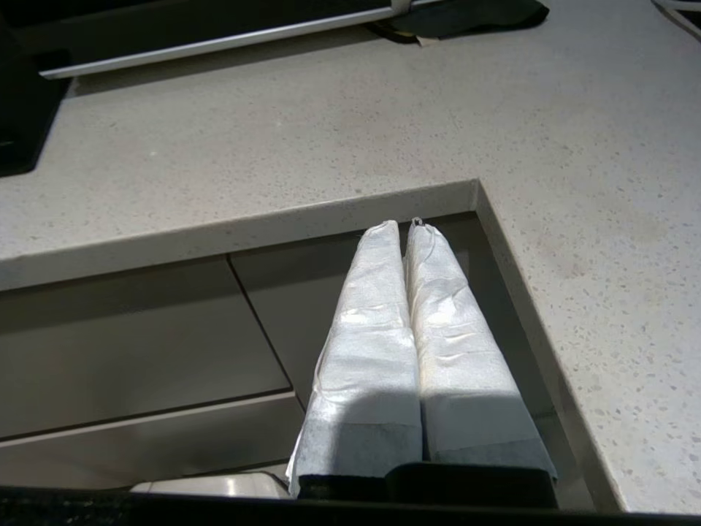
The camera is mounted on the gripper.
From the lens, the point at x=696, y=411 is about 25.7 cm away.
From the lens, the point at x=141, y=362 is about 53.7 cm away.
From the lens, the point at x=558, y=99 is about 42.0 cm away.
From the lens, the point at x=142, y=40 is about 46.3 cm away.
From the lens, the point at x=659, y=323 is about 29.0 cm away.
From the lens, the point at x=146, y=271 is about 42.1 cm away.
